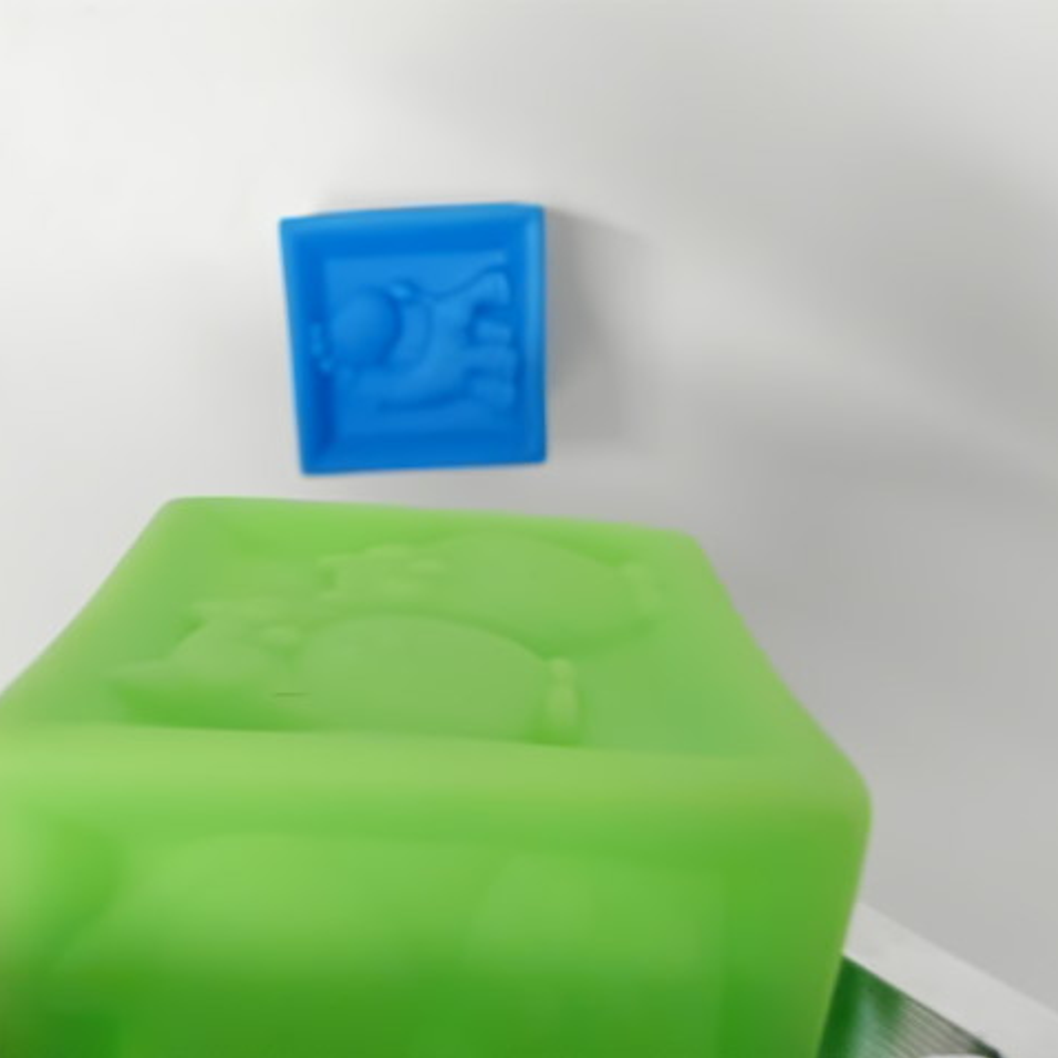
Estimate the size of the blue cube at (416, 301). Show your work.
Real size ≈ 5.4 cm
Edges: (411, 210), (425, 466)
Size in pixels = √((425 - 411)² + (466 - 210)²) = 256 px
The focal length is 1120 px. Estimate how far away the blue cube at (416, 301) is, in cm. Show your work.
Depth = focal length · real size / size in pixels = 1120 · 5.4 / 256 = 23.6 cm
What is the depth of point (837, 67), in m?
0.268
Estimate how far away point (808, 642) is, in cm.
30.4
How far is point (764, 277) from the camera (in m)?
0.280
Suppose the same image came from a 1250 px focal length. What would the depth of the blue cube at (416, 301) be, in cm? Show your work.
Depth = focal length · real size / size in pixels = 1250 · 5.4 / 256 = 26.4 cm
